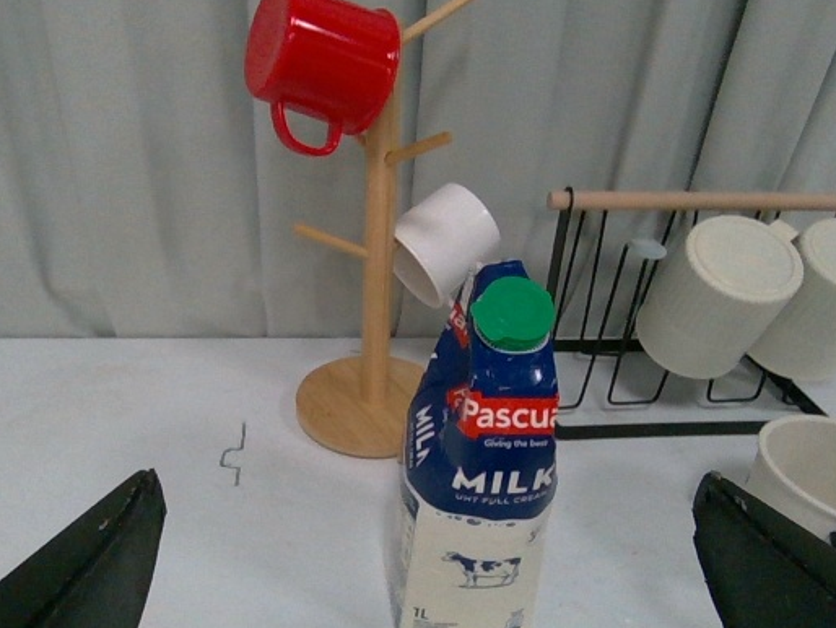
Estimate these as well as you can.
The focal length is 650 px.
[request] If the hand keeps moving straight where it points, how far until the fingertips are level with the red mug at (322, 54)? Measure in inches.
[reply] 12.0 in more.
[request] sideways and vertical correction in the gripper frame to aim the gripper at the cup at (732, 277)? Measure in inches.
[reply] To line the gripper up with the cup at (732, 277) in its own frame, it should move 9.2 in to the right and 4.1 in down.
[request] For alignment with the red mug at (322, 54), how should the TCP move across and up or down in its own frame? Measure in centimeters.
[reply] Go 2.8 cm to the left and 2.8 cm up.
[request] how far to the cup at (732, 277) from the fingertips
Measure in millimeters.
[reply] The gap is 396 mm.
